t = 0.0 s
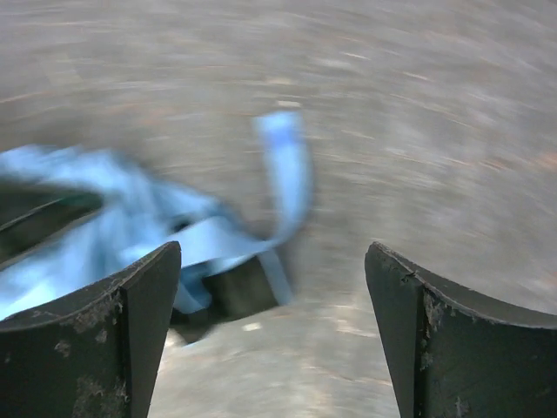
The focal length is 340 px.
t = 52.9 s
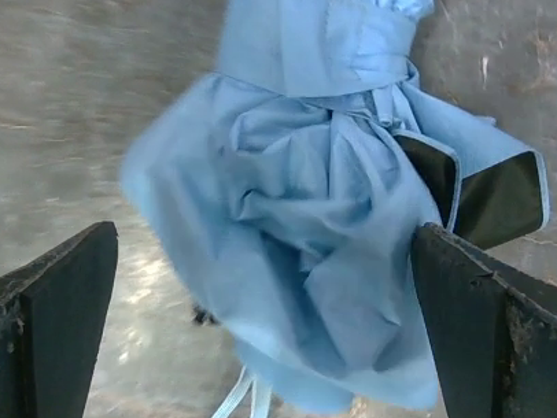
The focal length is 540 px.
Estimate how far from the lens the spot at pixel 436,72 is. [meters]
Approx. 0.207 m
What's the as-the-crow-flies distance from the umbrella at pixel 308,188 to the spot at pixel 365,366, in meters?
Approx. 0.051 m
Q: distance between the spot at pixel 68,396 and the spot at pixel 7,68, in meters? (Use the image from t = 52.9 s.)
Approx. 0.162 m
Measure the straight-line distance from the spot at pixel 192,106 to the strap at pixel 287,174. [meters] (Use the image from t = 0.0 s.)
Approx. 0.113 m
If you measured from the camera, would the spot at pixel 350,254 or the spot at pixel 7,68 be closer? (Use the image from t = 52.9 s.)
The spot at pixel 350,254
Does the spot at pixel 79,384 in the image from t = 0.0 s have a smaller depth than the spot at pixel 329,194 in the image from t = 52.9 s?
Yes
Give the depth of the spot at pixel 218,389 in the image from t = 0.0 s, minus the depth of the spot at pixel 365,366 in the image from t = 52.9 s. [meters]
0.143 m
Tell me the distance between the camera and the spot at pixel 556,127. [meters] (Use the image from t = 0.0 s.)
Approx. 0.289 m
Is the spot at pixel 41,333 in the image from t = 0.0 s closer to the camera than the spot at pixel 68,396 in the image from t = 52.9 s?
Yes
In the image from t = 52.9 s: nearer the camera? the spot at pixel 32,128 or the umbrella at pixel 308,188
The umbrella at pixel 308,188
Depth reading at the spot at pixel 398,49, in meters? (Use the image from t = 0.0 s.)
Approx. 0.310 m
